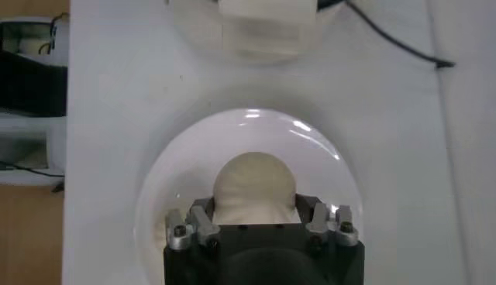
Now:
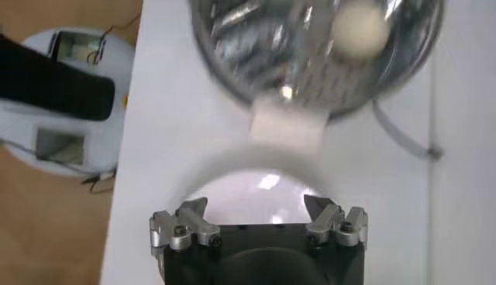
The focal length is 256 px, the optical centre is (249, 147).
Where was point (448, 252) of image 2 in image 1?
[477, 178]
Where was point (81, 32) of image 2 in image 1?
[27, 22]
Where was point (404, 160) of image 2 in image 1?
[409, 80]
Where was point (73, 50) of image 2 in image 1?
[21, 46]
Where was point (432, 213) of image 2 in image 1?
[452, 135]
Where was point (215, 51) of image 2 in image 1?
out of view
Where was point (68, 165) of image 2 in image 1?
[35, 170]
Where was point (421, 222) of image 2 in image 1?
[440, 148]
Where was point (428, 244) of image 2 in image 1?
[453, 171]
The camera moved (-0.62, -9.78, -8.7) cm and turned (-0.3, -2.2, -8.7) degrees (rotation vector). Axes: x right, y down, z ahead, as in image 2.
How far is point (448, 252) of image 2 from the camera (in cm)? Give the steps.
Same point in image 1: (477, 178)
Lens distortion: small
With the camera's turn undone = (477, 178) rotated by (0.3, 2.2, 8.7) degrees = (487, 214)
Disparity in x = 487 - 448 = 39 px
Pixels from centre = 487 - 249 = 238 px
Depth = (focal length * move right - pixels from centre * move ahead) / disparity = (256 * (-0.62) - 238 * (-8.7)) / 39 = (-158.72 - (-2070.6)) / 39 = 1911.88 / 39 = 49.0 cm
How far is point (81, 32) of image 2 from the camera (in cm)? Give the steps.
Same point in image 1: (27, 22)
Lens distortion: small
With the camera's turn undone = (27, 22) rotated by (0.3, 2.2, 8.7) degrees = (64, -6)
Disparity in y = -6 - 32 = -38 px
Pixels from centre = -6 - 147 = -153 px
Depth = (focal length * move down - pixels from centre * move ahead) / disparity = (256 * (-9.78) - (-153) * (-8.7)) / (-38) = (-2503.68 - 1331.1) / (-38) = -3834.78 / (-38) = 100.9 cm
